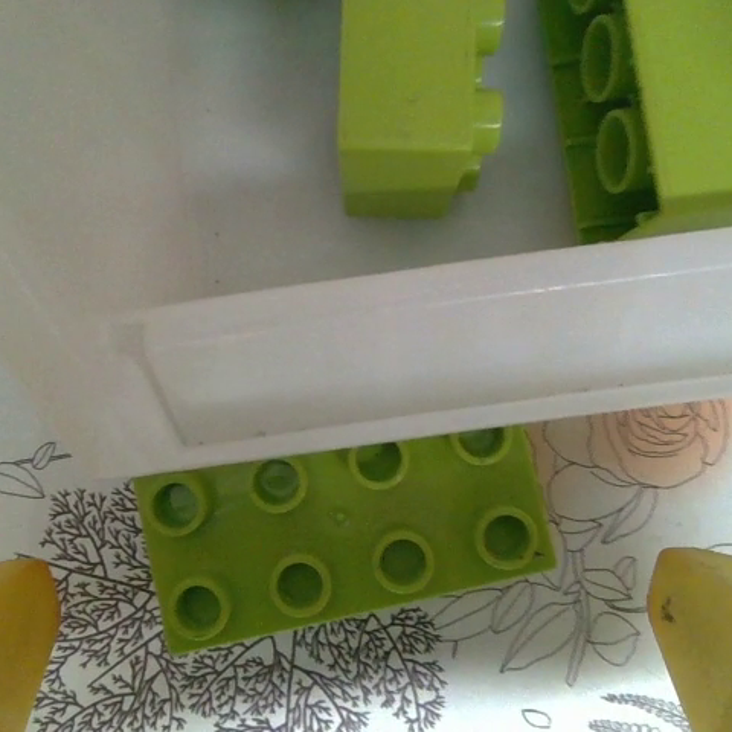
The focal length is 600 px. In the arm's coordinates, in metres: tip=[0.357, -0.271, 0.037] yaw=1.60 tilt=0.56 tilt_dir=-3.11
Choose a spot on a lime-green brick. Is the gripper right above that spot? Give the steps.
Lime-green brick: pixel (266, 548)
Spot straight below the gripper: (352, 584)
Error right in the image ≈ -0.013 m
Error up in the image ≈ 0.006 m
Image right, in the arm's axes = (cos(yaw), sin(yaw)) = (cos(1.60), sin(1.60)) = (-0.029, 1.000)
Image up, in the arm's axes = (-sin(yaw), cos(yaw)) = (-1.000, -0.029)
Move = error right · image right + error up · image up = -0.013 · (-0.029, 1.000) + 0.006 · (-1.000, -0.029) = (-0.006, -0.013) m
Target = tip + move = (0.357, -0.271) + (-0.006, -0.013) = (0.351, -0.284) m
Length of the move = √((-0.006)² + (-0.013)²) = 0.014 m
Lined up (within 0.02 m)? 0.014 < 0.02, so yes
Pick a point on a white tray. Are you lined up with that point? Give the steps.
White tray: pixel (113, 174)
Spot straight below the gripper: (352, 584)
Error right in the image ≈ -0.031 m
Error up in the image ≈ 0.060 m
Image right, in the arm's axes = (cos(yaw), sin(yaw)) = (cos(1.60), sin(1.60)) = (-0.029, 1.000)
Image up, in the arm's axes = (-sin(yaw), cos(yaw)) = (-1.000, -0.029)
Move = error right · image right + error up · image up = -0.031 · (-0.029, 1.000) + 0.060 · (-1.000, -0.029) = (-0.059, -0.033) m
Target = tip + move = (0.357, -0.271) + (-0.059, -0.033) = (0.298, -0.304) m
Length of the move = √((-0.059)² + (-0.033)²) = 0.068 m
Lined up (within 0.02 m)? 0.068 ≥ 0.02, so no
